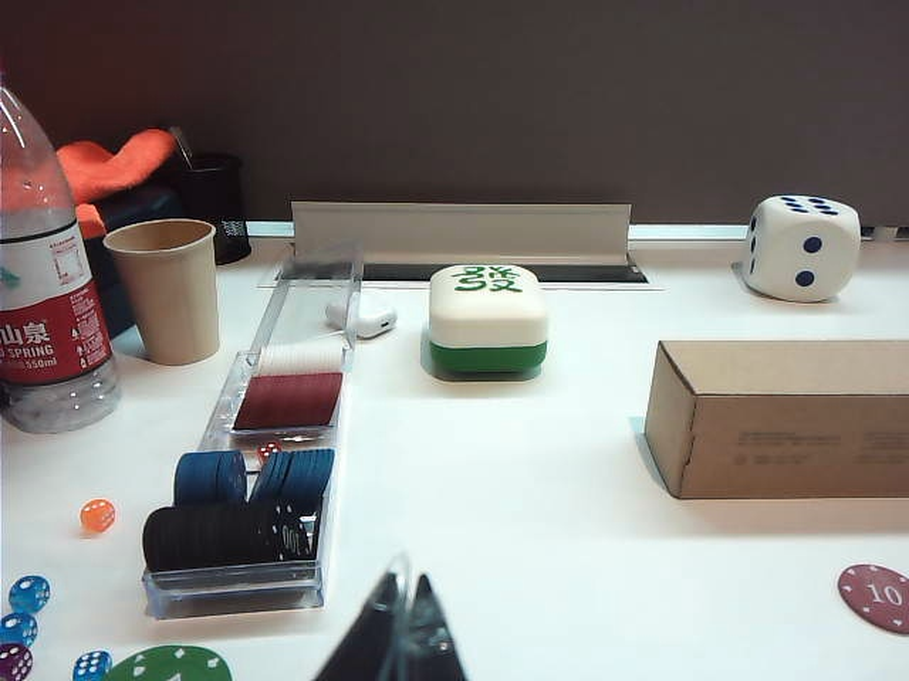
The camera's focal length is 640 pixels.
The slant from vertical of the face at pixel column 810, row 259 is 1 degree.
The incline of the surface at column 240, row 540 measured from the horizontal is 47 degrees.
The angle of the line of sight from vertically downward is 63 degrees.
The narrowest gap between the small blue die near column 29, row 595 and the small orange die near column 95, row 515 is 0.039 metres.
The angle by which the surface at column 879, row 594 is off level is 1 degree.
